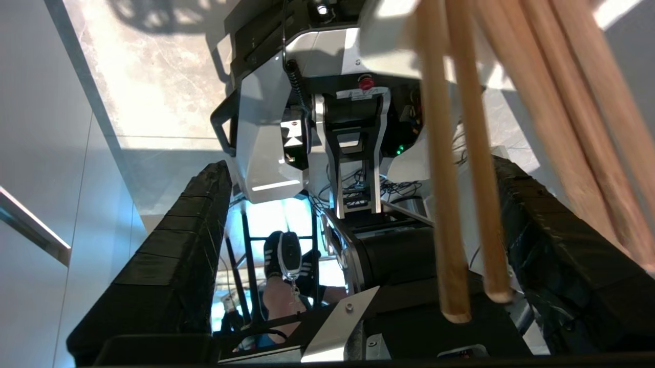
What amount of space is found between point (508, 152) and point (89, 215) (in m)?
1.583

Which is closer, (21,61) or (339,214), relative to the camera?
(21,61)

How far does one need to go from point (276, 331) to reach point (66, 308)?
16.38 inches

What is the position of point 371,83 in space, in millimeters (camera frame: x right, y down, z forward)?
(81, -191, 595)

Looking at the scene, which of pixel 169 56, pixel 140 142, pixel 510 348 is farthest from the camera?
pixel 140 142

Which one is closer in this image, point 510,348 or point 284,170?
point 510,348

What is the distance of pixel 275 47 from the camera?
513 millimetres

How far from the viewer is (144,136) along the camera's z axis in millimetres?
1005

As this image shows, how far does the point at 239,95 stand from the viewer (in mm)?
596

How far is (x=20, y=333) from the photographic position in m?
0.429

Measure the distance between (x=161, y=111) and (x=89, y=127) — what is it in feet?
0.747

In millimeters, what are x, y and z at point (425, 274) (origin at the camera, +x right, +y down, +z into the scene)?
(142, 121, 477)

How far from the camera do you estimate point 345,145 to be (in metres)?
0.801

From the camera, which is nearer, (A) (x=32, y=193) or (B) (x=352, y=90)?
(A) (x=32, y=193)

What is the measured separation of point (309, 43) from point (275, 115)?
176 mm

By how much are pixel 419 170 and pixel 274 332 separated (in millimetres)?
692

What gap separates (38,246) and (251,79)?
40.3 centimetres

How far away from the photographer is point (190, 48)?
0.757 m

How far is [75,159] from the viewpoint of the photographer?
624 mm

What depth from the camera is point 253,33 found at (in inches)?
23.26

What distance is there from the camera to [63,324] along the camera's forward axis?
55.5 cm

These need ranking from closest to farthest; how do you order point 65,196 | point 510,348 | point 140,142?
point 510,348 → point 65,196 → point 140,142

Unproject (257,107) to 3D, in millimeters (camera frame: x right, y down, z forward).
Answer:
(-128, -153, 614)
